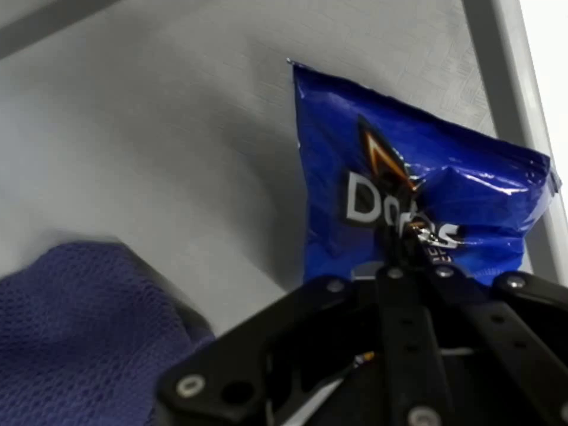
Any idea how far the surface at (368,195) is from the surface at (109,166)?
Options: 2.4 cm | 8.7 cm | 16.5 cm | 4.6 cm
16.5 cm

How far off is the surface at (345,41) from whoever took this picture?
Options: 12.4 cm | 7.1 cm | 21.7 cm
21.7 cm

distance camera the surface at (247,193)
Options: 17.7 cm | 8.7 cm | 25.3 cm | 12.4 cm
25.3 cm

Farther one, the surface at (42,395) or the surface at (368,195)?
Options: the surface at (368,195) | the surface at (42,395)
the surface at (42,395)

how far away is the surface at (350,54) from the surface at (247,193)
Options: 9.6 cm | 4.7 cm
9.6 cm

